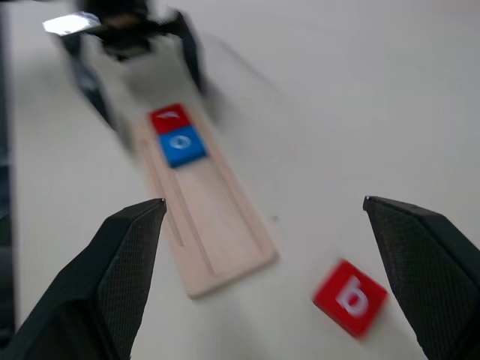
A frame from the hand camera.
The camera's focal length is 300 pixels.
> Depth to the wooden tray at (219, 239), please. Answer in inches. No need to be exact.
8 inches
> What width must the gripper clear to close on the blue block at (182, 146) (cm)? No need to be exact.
3 centimetres
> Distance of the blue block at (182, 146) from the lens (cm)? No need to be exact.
24 centimetres
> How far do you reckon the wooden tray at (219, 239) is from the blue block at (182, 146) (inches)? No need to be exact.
3 inches
